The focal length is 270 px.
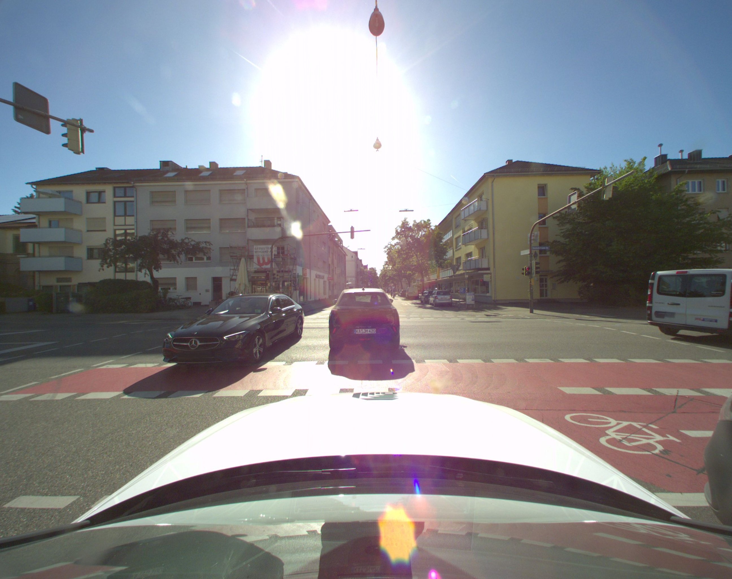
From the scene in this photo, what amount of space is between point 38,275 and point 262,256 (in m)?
23.7

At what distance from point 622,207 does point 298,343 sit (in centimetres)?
2361

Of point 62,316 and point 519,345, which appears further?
point 62,316

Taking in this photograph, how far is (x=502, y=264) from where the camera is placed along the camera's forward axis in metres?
25.9

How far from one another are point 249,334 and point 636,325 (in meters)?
12.7

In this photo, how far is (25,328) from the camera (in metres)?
13.0

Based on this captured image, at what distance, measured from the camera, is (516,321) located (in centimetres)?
1220

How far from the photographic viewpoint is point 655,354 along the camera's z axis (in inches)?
234

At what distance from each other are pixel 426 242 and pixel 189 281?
81.9ft

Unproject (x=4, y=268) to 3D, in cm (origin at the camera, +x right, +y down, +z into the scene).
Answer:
(-3606, -186, 2690)

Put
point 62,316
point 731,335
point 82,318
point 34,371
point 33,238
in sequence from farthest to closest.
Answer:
point 33,238
point 62,316
point 82,318
point 731,335
point 34,371

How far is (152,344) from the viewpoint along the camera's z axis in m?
8.15

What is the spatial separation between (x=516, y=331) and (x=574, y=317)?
7.68m

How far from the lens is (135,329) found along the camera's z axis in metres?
11.4

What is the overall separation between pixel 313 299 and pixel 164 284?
575 inches

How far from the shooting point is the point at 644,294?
27.3ft

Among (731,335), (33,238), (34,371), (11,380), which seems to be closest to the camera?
(11,380)

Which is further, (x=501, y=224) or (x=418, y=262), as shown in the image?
(x=418, y=262)

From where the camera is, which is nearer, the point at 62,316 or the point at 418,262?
the point at 62,316

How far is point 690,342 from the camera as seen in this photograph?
712 centimetres

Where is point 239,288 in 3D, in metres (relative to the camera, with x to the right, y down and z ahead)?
(-10.59, 0.08, 22.01)

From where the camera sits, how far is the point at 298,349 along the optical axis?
712cm

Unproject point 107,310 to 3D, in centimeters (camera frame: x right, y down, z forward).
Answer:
(-1896, 161, 1972)
